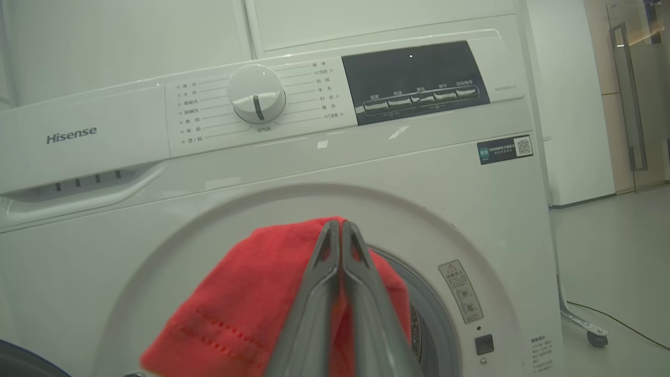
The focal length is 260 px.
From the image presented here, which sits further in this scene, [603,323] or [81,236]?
[603,323]

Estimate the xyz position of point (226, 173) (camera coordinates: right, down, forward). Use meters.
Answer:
(-0.104, -0.014, 0.245)

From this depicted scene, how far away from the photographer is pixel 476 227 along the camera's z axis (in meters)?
0.268

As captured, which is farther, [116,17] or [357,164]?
[116,17]

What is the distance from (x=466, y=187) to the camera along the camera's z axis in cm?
26.7

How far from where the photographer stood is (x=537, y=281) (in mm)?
276

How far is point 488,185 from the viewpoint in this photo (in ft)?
0.882

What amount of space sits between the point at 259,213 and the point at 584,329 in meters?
1.162

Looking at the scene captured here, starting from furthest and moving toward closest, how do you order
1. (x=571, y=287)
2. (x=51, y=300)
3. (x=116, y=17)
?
(x=571, y=287) → (x=116, y=17) → (x=51, y=300)

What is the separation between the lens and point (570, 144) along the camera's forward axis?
2.357 meters

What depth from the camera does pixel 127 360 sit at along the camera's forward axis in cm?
24.9

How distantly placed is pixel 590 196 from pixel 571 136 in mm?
641

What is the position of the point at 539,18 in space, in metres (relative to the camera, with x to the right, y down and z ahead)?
(1.772, -1.481, 2.098)

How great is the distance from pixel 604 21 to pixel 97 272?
3663mm

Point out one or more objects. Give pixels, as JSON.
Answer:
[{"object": "clothes", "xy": [251, 303]}]

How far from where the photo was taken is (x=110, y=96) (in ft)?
0.808

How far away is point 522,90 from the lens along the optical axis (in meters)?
0.276

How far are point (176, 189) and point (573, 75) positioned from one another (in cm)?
322.7
